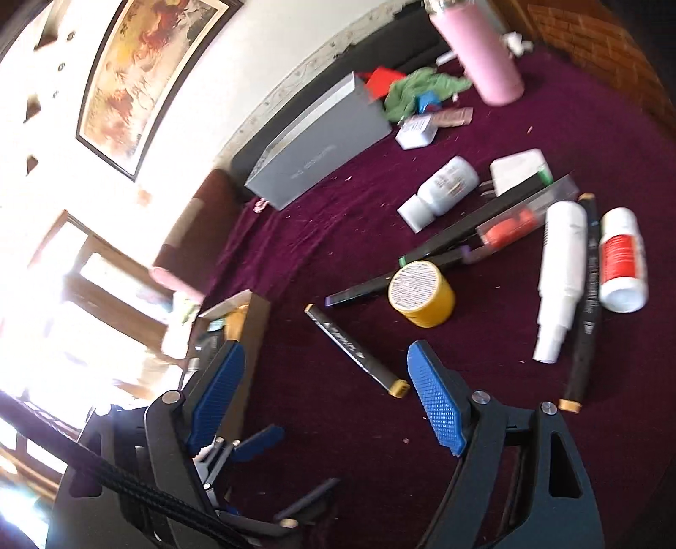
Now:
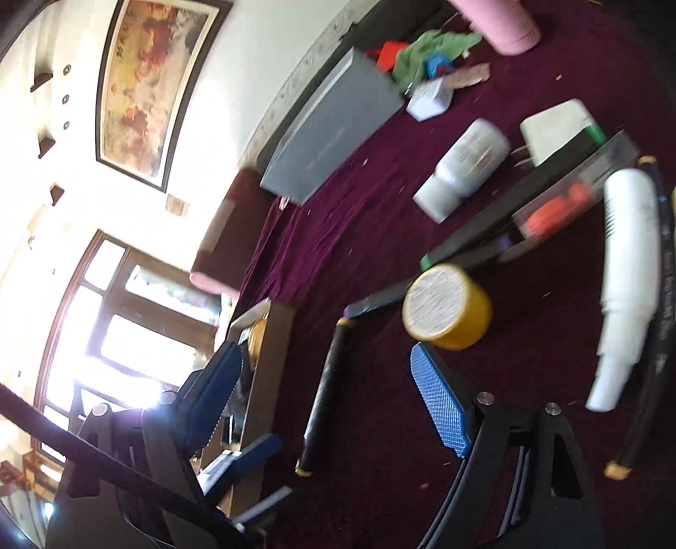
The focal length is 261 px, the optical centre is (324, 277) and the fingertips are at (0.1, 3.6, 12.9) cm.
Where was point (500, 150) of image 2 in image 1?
[471, 182]
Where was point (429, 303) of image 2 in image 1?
[409, 287]
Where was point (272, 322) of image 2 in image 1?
[251, 313]
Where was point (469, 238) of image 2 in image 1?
[440, 244]
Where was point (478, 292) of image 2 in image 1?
[445, 282]
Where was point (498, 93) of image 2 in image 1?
[476, 136]
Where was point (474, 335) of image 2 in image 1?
[442, 314]
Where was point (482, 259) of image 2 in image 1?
[448, 261]
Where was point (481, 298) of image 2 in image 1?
[447, 287]
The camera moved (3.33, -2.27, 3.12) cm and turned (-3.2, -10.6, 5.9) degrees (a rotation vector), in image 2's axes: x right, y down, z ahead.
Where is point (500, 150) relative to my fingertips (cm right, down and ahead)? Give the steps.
Same point in image 1: (471, 182)
Lens distortion: too large to triangulate
Depth ~ 12.2 cm
Right of the camera ~ 11.1 cm
Down from the camera ~ -8.1 cm
From the fingertips = (right, down, depth) - fingertips = (11.1, -8.1, 12.2) - (0.1, 3.6, 12.9) = (11.0, -11.7, -0.7) cm
Between the fingers? no
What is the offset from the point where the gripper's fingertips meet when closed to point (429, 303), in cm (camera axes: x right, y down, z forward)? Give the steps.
Same point in image 1: (409, 287)
Lens distortion: small
Without the rotation = (409, 287) rotated by (3.2, 10.6, -5.9) degrees = (466, 260)
Shift in y = 260 - 303 = -43 px
Pixels from centre = 260 - 277 = -17 px
Depth = (focal length * move down - pixels from centre * move ahead) / shift = (261 * (-2.27) - (-17) * 3.12) / (-43) = (-592.47 - (-53.04)) / (-43) = -539.43 / (-43) = 12.5 cm
Right of the camera ~ 5.3 cm
Down from the camera ~ 1.3 cm
From the fingertips = (right, down, depth) - fingertips = (5.3, 1.3, 12.5) - (0.1, 3.6, 12.9) = (5.2, -2.3, -0.4) cm
Between the fingers? no
